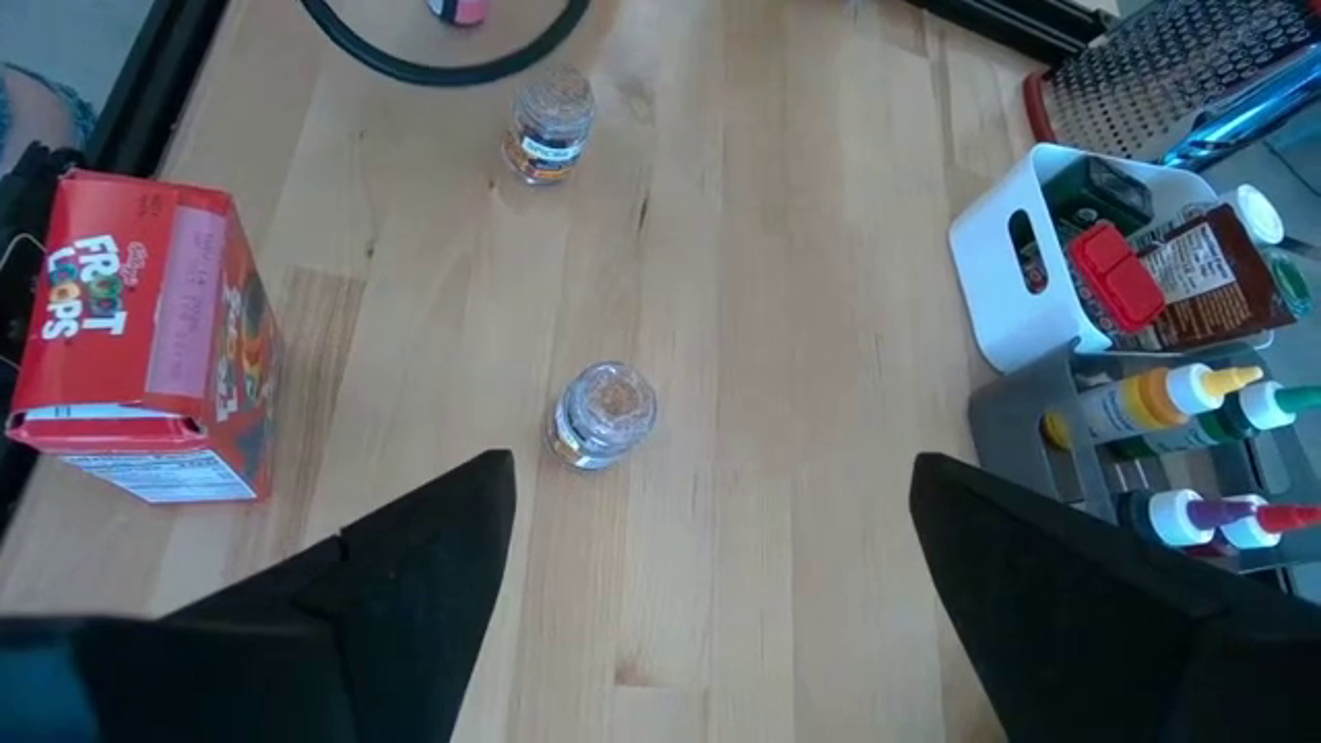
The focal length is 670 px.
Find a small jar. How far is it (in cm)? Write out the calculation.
Position in the image: (548, 133)
Edge pixels: (533, 182), (565, 66)
Size in pixels = √((565 - 533)² + (182 - 66)²) = 120 px
Actual size ≈ 6.2 cm
Distance from the camera = focal length · actual size / size in pixels = 670 · 6.2 / 120 = 34.6 cm
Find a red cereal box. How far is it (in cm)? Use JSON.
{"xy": [145, 393], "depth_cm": 16.6}
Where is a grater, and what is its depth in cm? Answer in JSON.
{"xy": [1200, 73], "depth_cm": 48.1}
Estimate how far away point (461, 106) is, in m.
0.376
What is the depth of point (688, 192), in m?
0.414
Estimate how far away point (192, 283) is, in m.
0.181
